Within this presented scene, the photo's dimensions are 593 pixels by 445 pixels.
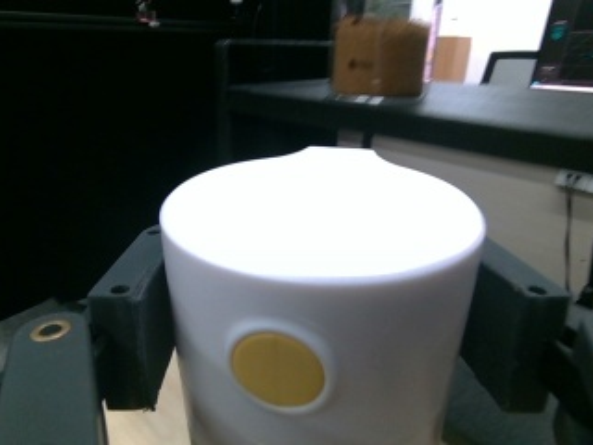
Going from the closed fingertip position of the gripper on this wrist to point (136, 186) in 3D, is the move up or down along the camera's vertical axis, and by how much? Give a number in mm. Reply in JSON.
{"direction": "up", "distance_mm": 131}

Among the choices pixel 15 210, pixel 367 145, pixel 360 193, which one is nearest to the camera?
pixel 360 193

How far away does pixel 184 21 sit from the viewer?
53.15 inches

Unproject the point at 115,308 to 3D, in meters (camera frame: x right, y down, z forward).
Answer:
(-0.032, 0.015, 0.070)

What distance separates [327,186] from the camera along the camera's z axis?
0.281 ft

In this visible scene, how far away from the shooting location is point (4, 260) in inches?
42.51

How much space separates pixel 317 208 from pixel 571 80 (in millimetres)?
1817

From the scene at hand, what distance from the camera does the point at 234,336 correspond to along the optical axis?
0.207 ft

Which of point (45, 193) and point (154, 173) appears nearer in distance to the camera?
point (45, 193)

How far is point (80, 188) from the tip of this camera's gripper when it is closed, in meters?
1.284

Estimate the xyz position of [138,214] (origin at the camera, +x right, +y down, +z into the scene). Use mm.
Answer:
(-561, -29, 1394)

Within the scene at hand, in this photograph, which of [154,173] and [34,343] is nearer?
[34,343]

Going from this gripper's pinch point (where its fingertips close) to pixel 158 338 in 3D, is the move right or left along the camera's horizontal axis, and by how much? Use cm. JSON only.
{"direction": "left", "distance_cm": 2.9}

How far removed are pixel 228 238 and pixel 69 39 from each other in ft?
4.170

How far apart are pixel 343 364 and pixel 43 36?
49.92 inches

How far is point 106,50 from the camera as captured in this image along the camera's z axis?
115.5cm

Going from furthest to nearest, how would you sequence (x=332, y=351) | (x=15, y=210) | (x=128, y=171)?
(x=128, y=171)
(x=15, y=210)
(x=332, y=351)

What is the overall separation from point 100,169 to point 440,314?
53.32 inches

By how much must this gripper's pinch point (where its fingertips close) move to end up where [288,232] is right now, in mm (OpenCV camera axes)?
(-3, -5, -45)

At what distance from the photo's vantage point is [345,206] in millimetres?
77

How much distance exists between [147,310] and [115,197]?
1364 mm

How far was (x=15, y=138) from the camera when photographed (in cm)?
102.3

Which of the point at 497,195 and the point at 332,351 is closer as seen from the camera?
the point at 332,351

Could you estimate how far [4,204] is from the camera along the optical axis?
1.043m

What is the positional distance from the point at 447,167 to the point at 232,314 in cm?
161.1

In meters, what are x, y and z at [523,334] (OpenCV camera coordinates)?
(0.041, 0.020, 0.075)

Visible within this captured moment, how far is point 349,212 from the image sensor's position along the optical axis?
0.247 ft
